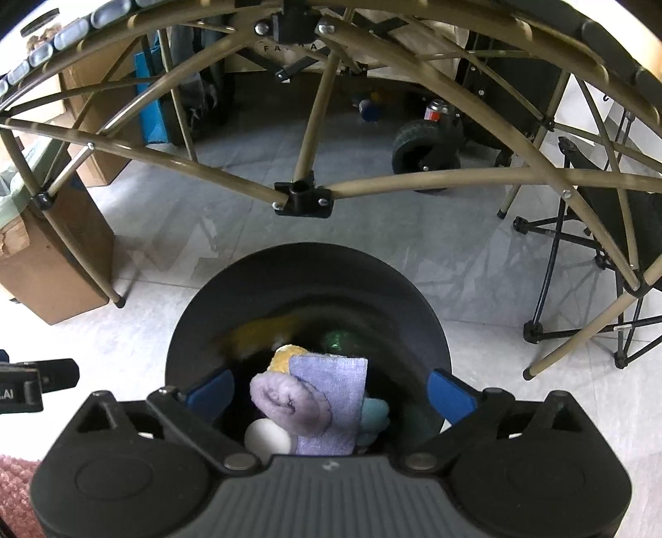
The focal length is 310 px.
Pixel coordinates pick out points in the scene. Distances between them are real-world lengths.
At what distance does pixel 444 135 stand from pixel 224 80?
0.537m

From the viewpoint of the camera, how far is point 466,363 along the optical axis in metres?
0.509

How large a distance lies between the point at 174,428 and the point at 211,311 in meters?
0.212

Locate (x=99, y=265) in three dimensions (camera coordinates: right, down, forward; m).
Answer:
(-0.512, -0.072, 0.529)

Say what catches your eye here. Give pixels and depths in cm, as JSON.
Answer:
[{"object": "fluffy lilac roll", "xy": [289, 404], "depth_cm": 32.4}, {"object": "white ball", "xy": [265, 440], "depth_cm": 32.4}, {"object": "flat purple cloth", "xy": [335, 372], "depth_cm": 35.3}, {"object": "black bin", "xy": [413, 298], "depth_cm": 25.3}, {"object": "yellow sponge", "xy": [284, 355], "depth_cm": 40.2}]

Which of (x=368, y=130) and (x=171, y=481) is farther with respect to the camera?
(x=368, y=130)

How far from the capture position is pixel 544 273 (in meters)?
0.623

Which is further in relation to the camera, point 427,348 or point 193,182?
point 193,182

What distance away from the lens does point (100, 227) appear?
1.842ft

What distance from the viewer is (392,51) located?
125 millimetres

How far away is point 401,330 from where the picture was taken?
0.295 meters

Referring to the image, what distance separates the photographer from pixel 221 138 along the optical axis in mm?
861

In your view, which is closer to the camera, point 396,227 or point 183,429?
point 183,429

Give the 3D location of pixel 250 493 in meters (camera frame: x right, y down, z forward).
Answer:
(-0.015, 0.035, 0.046)

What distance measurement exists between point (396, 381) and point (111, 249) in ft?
2.327

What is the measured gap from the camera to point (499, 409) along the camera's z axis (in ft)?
0.245

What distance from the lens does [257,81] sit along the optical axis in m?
1.088
